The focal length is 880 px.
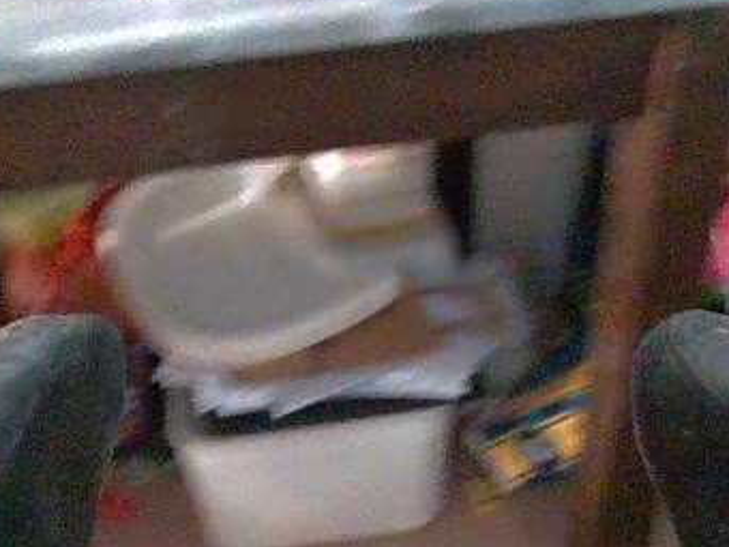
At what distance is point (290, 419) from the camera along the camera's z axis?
943mm

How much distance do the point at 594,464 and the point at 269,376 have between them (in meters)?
0.347

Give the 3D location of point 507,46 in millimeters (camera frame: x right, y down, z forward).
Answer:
(89, -142, 554)

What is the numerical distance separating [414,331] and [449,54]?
49.2 cm

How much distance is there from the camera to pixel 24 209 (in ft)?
3.464

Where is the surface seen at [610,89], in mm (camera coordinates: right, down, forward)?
(162, -122, 589)

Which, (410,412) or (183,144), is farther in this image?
(410,412)

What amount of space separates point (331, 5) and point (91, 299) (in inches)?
27.05

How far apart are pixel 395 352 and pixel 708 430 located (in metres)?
0.886

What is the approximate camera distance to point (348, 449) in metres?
0.969

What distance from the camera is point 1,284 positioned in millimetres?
1144

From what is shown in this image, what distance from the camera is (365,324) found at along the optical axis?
3.316 feet

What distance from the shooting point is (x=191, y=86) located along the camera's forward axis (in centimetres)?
53.8

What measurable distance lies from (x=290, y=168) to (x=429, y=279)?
29.6 cm

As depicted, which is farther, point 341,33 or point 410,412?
point 410,412

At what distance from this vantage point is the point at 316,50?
510 millimetres

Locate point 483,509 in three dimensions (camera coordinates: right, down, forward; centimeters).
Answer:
(15.1, 29.8, 110.2)

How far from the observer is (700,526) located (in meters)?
0.086

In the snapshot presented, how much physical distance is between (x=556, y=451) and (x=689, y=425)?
3.200 ft

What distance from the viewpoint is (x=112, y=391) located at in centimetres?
9.6

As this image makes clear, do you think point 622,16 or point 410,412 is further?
point 410,412
